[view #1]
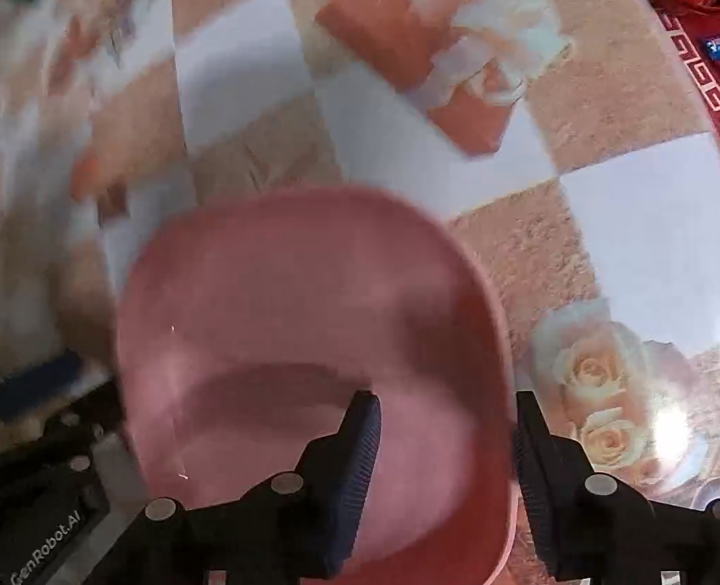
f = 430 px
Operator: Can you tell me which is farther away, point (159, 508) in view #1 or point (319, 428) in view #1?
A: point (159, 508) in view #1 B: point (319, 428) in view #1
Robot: B
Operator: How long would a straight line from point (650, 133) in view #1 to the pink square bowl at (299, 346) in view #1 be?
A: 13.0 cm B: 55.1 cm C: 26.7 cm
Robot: A
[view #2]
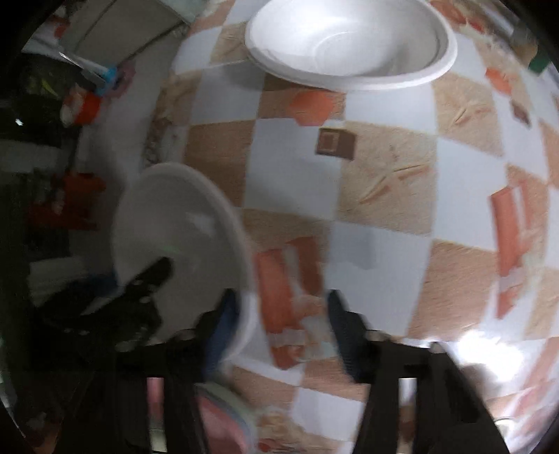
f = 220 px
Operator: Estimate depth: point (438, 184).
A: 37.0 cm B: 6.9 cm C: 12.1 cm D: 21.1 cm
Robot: C
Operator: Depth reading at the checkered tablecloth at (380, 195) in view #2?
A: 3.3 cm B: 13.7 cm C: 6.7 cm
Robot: B
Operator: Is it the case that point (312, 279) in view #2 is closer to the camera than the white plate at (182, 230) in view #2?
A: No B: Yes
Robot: B
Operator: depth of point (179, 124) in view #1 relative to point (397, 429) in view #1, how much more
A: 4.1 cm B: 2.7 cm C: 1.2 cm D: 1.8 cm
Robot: A
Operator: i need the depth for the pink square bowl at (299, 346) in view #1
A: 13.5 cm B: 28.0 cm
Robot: A
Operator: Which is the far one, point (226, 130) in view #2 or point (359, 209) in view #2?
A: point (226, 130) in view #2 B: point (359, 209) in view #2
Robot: A
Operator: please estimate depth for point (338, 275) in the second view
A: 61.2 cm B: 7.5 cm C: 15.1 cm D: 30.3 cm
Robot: C
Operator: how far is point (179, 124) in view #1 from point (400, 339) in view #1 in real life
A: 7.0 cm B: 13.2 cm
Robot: B
